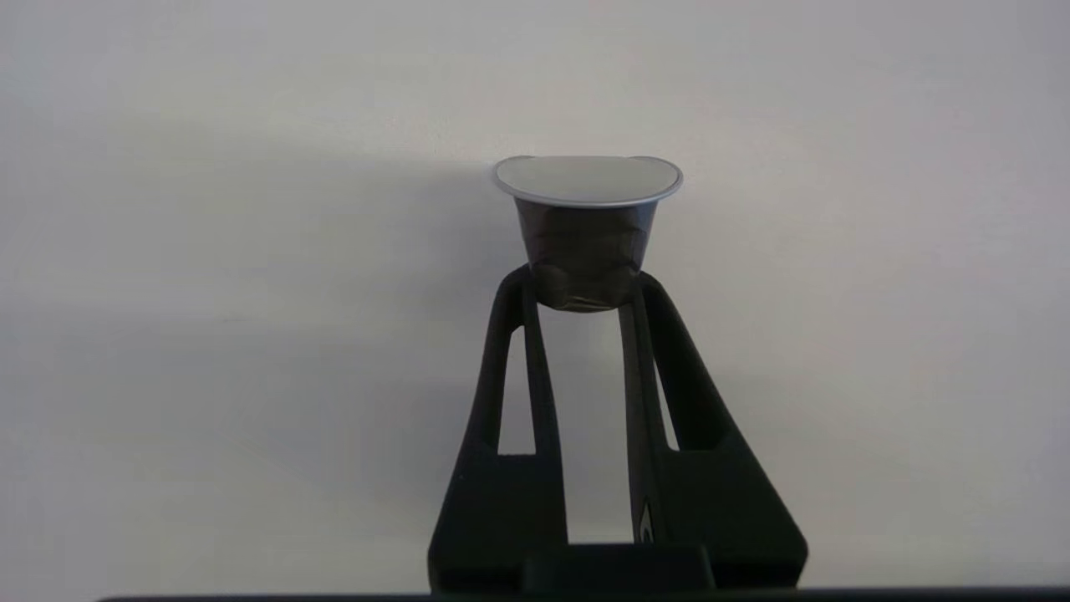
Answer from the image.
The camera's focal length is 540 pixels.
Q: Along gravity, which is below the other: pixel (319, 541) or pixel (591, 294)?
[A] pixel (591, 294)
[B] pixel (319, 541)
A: B
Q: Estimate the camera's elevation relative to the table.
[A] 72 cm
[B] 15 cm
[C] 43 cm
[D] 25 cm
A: B
